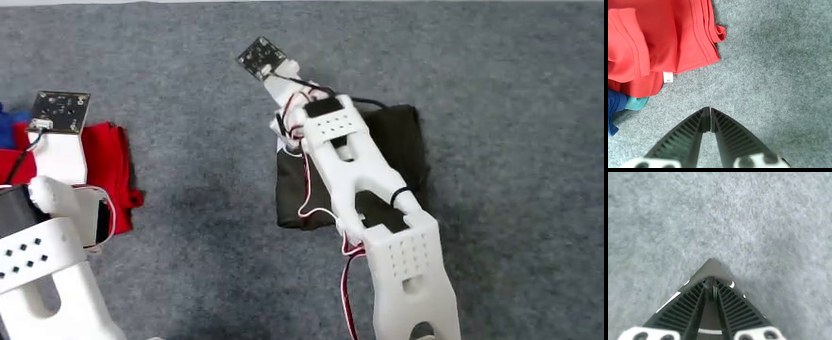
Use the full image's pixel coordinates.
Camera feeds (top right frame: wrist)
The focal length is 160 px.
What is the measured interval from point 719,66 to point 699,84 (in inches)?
1.63

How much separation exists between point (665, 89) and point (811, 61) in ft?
0.729

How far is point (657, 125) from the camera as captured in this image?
0.862ft

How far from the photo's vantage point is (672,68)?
0.750 ft

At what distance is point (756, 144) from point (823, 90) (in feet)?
0.653

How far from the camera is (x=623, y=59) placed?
17.1cm

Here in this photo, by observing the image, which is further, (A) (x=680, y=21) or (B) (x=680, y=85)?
(B) (x=680, y=85)

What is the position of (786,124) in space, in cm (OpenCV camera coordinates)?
(10.3, 6.2, 24.2)

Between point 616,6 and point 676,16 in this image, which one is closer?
point 616,6

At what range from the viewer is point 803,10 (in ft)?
0.711

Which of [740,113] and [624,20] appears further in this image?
[740,113]

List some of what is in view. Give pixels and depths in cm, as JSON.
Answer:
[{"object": "red shirt", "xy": [654, 38], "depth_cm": 18.8}]

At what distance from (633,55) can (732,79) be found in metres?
0.134

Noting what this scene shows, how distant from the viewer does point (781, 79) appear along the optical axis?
234mm

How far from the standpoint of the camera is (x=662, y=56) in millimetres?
213

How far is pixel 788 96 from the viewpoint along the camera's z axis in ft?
0.775

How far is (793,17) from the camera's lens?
8.63 inches

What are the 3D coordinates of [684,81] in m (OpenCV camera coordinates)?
(-0.055, -0.005, 0.246)
